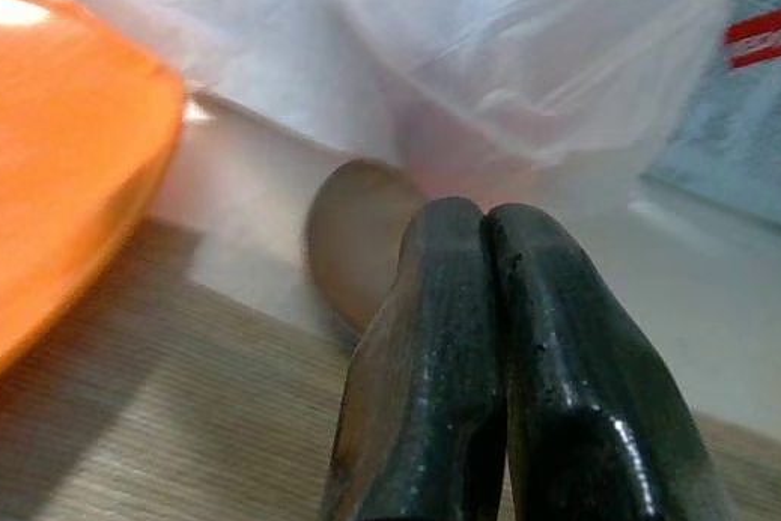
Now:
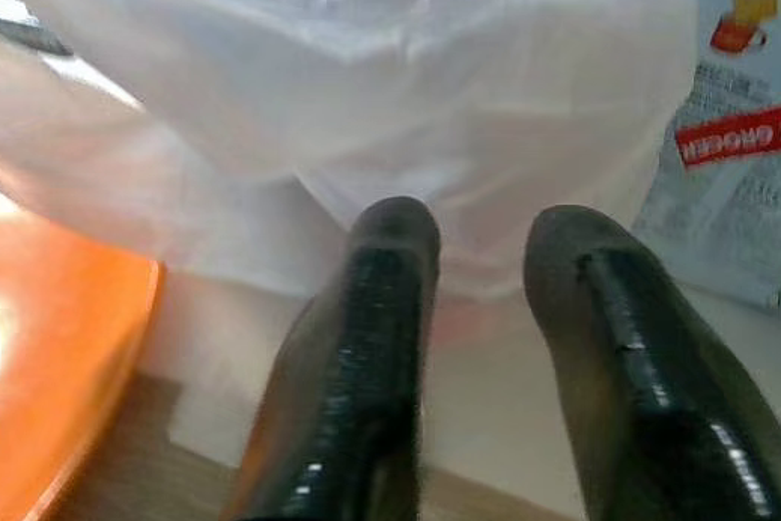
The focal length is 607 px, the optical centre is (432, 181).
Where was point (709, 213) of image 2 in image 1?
[750, 121]
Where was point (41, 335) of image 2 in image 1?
[41, 170]
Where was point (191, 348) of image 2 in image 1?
[210, 197]
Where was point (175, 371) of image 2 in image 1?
[193, 221]
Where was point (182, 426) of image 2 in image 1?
[202, 270]
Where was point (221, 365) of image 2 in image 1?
[244, 215]
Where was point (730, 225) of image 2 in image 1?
[771, 135]
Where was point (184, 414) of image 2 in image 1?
[203, 258]
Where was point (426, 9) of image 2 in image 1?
out of view
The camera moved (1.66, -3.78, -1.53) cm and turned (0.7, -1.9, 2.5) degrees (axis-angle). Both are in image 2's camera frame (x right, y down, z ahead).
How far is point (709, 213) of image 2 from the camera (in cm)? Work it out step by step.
In image 1: (750, 121)
Lens distortion: small
Without the rotation = (750, 121) rotated by (-0.7, 1.9, -2.5) degrees = (773, 113)
Parallax in y = 113 - 213 = -100 px
Pixels from centre = 113 - 181 = -68 px
Depth = (focal length * move down - pixels from centre * move ahead) / parallax = (607 * (-3.78) - (-68) * (-1.53)) / (-100) = (-2294.46 - 104.04) / (-100) = -2398.5 / (-100) = 24.0 cm
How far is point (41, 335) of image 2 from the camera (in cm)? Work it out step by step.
In image 1: (41, 170)
Lens distortion: small
Without the rotation = (41, 170) rotated by (-0.7, 1.9, -2.5) degrees = (69, 194)
Parallax in y = 194 - 335 = -141 px
Pixels from centre = 194 - 181 = 13 px
Depth = (focal length * move down - pixels from centre * move ahead) / parallax = (607 * (-3.78) - 13 * (-1.53)) / (-141) = (-2294.46 - (-19.89)) / (-141) = -2274.57 / (-141) = 16.1 cm
